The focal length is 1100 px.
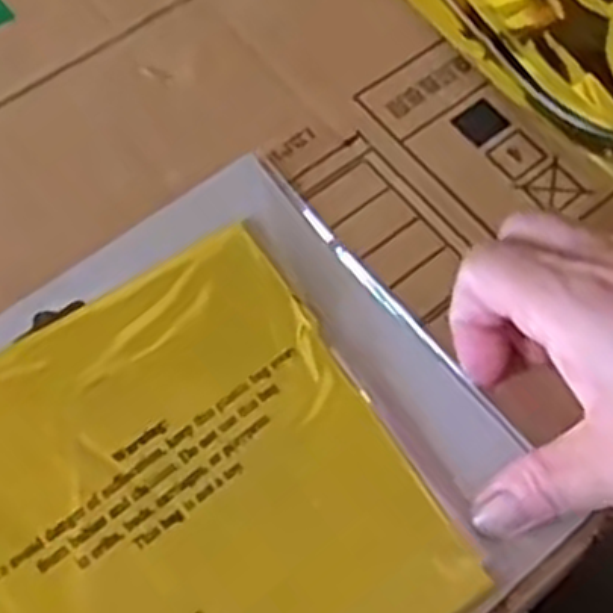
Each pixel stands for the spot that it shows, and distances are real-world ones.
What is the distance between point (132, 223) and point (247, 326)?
0.057 metres

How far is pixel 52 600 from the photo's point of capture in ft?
1.036

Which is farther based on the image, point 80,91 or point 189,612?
point 80,91

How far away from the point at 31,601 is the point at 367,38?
0.245 metres

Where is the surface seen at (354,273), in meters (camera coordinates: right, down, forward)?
(0.016, -0.012, 0.383)

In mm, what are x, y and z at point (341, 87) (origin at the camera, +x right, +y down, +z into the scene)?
(13, -85, 420)

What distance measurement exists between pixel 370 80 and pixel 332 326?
0.108 m

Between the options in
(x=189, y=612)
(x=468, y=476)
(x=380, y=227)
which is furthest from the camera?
(x=380, y=227)

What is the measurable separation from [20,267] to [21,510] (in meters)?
0.086

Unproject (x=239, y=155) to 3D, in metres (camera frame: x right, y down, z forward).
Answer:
(-0.024, -0.055, 0.395)

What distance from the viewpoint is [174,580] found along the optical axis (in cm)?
32.5

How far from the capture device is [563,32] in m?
0.428

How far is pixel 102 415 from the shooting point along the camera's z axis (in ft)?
1.112

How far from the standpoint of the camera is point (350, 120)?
1.354 ft

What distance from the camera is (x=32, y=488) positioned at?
32.7 centimetres

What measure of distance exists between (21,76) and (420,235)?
16.0 cm

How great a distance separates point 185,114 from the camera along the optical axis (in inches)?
15.79

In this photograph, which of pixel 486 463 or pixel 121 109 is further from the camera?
pixel 121 109

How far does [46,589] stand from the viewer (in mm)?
317

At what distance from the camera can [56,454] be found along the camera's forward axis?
1.090 feet

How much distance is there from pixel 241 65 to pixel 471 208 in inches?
4.06

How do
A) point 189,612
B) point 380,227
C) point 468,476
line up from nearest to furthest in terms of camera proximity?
point 189,612 < point 468,476 < point 380,227

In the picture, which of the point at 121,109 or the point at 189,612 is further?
the point at 121,109
